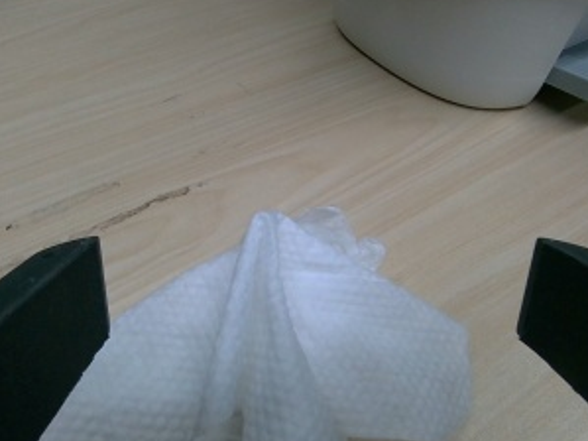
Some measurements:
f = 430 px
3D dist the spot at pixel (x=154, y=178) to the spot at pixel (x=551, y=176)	20.5 cm
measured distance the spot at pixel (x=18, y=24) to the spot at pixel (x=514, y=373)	41.3 cm
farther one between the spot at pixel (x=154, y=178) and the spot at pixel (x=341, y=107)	The spot at pixel (x=341, y=107)
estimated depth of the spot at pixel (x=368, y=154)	23.3 cm
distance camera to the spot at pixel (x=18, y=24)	33.6 cm
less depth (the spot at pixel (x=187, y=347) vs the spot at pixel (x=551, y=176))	The spot at pixel (x=187, y=347)
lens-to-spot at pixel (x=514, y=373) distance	15.7 cm
